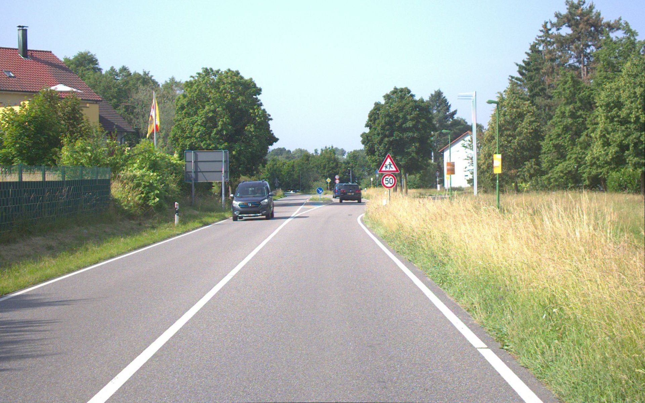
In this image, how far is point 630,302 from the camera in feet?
28.7

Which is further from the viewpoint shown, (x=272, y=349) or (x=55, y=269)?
(x=55, y=269)

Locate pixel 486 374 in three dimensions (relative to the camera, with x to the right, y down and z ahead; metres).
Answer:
(1.36, 1.44, 9.43)

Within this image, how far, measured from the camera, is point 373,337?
11.7 metres

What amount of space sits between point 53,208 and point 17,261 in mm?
8533

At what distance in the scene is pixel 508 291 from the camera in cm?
1384

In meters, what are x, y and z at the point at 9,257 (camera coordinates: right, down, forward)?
(-6.36, 1.22, 23.51)

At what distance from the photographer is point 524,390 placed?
871 cm

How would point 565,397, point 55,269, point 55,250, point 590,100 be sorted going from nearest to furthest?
point 565,397 < point 55,269 < point 55,250 < point 590,100

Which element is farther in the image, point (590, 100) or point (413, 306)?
point (590, 100)

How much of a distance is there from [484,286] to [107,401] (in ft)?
24.6

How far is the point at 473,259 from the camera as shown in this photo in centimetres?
1763

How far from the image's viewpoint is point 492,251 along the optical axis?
1450cm

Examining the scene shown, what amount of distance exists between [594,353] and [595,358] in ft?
0.11

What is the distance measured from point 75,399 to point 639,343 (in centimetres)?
404

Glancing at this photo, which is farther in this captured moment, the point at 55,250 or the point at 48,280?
the point at 55,250

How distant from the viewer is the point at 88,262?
76.3 feet

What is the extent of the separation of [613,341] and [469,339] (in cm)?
284

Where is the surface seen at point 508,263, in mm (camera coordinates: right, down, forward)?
(2408, 835, 14724)

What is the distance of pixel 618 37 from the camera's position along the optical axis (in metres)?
79.7

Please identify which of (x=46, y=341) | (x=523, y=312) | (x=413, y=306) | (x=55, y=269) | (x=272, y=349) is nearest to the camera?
(x=272, y=349)

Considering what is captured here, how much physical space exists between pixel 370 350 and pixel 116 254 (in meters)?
16.3

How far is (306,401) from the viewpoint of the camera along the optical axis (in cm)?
818
